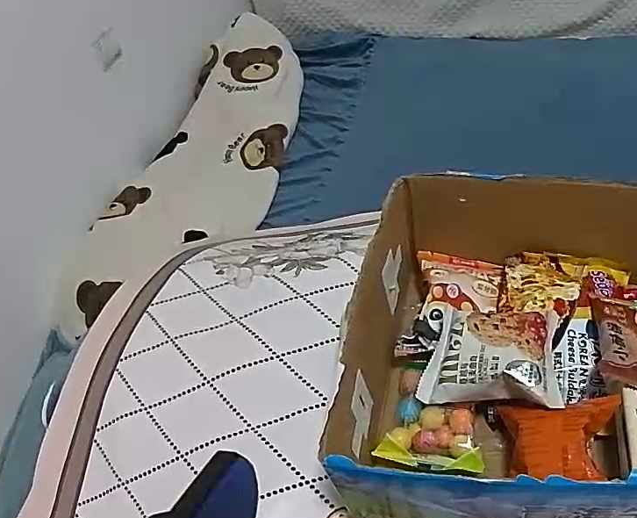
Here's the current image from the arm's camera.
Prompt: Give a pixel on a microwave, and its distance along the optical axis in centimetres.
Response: I'd need a view that shows the microwave, and this one doesn't.

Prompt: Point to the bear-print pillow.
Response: (205,158)

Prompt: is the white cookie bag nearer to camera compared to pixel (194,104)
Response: Yes.

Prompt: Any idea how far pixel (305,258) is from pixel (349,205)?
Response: 62.0 centimeters.

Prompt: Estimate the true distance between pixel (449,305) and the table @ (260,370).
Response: 16.2 centimeters.

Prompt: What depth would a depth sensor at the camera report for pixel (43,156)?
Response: 103.3 centimeters.

